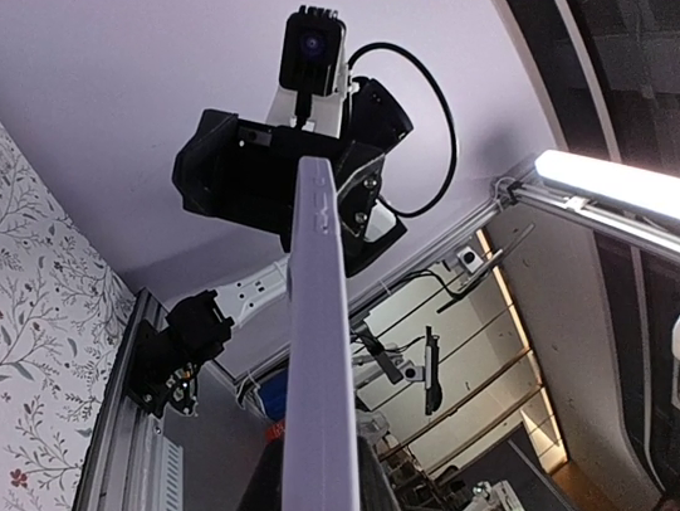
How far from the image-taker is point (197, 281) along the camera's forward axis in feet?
2.551

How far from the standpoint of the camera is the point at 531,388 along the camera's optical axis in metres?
5.437

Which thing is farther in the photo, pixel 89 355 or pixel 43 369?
pixel 89 355

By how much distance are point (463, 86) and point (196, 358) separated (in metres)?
0.705

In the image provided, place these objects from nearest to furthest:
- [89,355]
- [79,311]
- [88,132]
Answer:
[89,355] < [79,311] < [88,132]

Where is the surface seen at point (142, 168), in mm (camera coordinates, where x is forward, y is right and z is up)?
(681, -342, 150)

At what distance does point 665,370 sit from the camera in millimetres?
2910

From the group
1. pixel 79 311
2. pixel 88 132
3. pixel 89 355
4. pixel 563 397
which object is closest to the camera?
pixel 89 355

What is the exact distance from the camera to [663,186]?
50.2 cm

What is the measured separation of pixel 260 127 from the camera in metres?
0.269

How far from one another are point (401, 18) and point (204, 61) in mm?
376

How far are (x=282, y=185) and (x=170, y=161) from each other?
1.661 feet

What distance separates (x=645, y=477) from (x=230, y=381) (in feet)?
18.133

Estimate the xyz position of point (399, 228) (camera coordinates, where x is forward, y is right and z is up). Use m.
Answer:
(0.630, 0.087, 0.040)

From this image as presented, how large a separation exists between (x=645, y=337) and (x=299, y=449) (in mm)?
3702

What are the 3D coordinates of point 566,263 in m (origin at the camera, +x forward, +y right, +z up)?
(3.468, 2.014, -0.088)

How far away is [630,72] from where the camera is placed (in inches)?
74.93

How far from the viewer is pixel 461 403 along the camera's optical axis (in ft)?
17.073

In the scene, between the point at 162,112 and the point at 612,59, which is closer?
the point at 162,112

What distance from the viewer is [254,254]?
0.793 m

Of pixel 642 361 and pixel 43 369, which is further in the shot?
pixel 642 361

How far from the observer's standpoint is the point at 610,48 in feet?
6.325

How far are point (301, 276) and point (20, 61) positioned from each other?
786 millimetres
